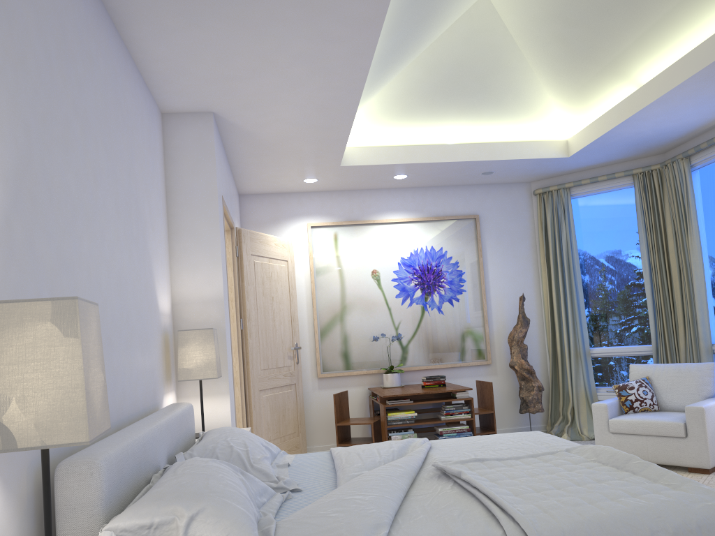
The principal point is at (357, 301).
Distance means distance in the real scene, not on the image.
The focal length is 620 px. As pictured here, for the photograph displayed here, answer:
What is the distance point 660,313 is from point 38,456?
204 inches

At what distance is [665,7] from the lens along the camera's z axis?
367cm

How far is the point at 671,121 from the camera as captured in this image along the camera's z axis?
4561mm

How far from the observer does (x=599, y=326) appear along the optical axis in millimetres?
5845

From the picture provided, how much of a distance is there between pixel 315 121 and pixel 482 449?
2.36 meters

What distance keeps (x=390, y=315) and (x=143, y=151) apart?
3250 mm

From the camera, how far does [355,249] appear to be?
19.4 ft

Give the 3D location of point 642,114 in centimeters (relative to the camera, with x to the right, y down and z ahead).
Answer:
(202, -132, 437)

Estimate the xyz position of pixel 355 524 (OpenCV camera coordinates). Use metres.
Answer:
(-0.01, 0.62, 1.72)

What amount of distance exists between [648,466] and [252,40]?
2.46 metres

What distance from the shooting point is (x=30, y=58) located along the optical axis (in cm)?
170

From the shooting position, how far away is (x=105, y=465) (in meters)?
1.59

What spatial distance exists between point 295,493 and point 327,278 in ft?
12.0

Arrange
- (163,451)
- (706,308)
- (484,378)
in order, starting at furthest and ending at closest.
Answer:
(484,378) > (706,308) > (163,451)

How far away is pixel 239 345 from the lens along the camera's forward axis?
15.8 ft

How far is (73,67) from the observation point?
208cm

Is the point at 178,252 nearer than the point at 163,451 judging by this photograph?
No

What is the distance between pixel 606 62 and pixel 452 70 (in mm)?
1110

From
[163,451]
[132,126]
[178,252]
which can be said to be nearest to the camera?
[163,451]

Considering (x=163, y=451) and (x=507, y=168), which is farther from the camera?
(x=507, y=168)

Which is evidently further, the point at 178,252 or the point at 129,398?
the point at 178,252

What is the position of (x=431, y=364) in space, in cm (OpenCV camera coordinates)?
(71, 61, 592)

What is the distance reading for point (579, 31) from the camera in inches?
166
